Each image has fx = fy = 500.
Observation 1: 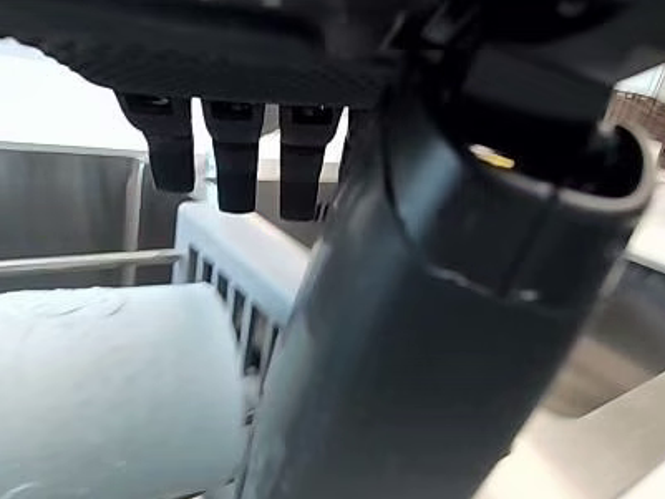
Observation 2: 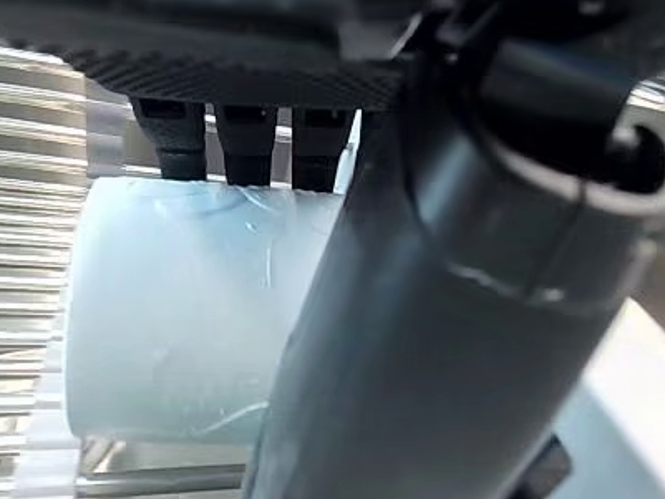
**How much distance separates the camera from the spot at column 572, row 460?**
about 10.5 cm

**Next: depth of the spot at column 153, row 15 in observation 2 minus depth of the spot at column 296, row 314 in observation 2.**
about -4.2 cm

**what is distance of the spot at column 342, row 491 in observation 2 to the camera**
about 7.2 cm

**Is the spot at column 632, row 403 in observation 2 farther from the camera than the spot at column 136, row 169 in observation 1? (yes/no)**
no

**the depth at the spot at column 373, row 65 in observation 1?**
about 6.6 cm

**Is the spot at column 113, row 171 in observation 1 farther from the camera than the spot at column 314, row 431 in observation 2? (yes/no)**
yes

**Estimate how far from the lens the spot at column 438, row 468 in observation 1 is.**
about 7.0 cm

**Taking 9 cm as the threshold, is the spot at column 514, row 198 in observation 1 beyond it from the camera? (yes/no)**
no

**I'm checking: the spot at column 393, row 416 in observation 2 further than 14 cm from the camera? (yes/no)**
no

